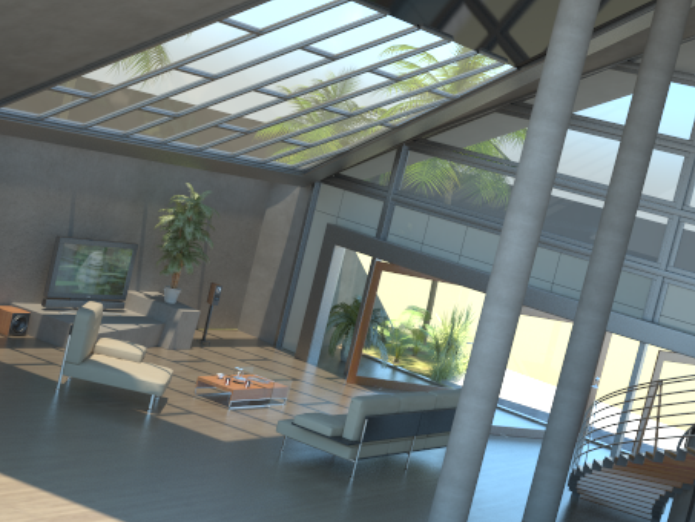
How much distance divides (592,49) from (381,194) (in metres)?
4.97

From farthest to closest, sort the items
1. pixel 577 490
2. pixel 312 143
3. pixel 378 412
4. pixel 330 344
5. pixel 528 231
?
pixel 330 344 → pixel 312 143 → pixel 577 490 → pixel 378 412 → pixel 528 231

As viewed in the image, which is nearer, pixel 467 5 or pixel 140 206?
pixel 467 5

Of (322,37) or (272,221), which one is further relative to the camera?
(272,221)

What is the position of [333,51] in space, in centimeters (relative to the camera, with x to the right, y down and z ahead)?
(-15, -255, 1679)

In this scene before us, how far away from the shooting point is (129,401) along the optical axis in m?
16.9

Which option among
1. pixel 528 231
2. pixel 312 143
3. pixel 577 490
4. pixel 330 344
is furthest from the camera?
pixel 330 344

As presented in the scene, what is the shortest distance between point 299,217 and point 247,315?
2.02 m

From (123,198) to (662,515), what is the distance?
9.24 metres

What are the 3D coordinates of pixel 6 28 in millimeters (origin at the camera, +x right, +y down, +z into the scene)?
(-3464, -2383, 14627)

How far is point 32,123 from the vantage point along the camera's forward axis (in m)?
17.5

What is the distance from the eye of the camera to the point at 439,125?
21114 mm

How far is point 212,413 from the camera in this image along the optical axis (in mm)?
17254

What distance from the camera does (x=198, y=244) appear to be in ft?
69.5

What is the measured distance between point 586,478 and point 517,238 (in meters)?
4.08

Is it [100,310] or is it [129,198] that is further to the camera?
[129,198]

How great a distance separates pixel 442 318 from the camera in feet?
72.0

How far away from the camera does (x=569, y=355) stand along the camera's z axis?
15.2 metres

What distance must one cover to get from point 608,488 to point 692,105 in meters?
5.81

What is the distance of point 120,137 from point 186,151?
1.34 m

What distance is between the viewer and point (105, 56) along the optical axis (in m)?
15.9

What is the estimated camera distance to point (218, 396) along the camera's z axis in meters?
18.3

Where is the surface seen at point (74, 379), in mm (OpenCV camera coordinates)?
(-3350, 1480, 17384)
